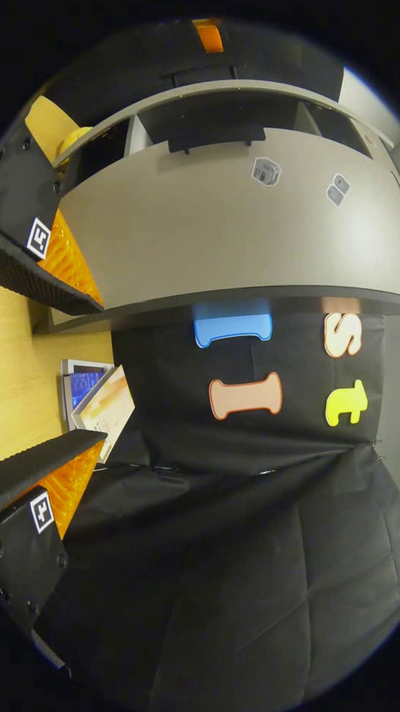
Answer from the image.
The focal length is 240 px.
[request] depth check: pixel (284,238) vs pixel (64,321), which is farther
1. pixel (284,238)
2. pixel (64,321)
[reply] 2
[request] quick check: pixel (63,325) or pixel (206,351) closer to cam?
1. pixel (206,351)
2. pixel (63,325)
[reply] 2
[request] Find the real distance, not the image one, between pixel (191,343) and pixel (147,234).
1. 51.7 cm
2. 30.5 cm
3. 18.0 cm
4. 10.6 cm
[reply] 1
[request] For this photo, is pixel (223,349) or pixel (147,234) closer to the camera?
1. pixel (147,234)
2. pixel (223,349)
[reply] 1
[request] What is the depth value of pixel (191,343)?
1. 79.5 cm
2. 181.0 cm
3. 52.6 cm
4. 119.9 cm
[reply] 1
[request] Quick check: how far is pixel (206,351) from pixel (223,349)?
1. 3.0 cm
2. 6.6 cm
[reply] 2
